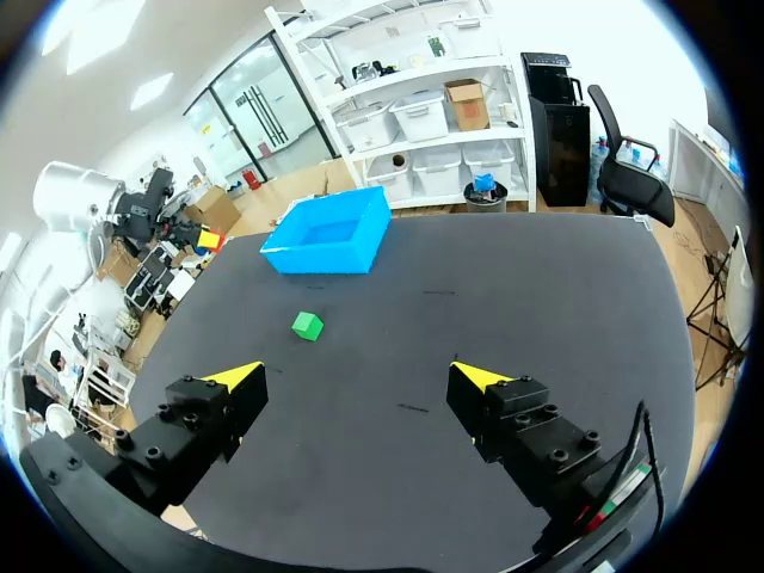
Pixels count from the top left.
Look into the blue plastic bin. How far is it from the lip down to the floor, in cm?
7 cm
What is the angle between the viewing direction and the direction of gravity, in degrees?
45°
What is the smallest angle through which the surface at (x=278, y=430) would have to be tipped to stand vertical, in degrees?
90°
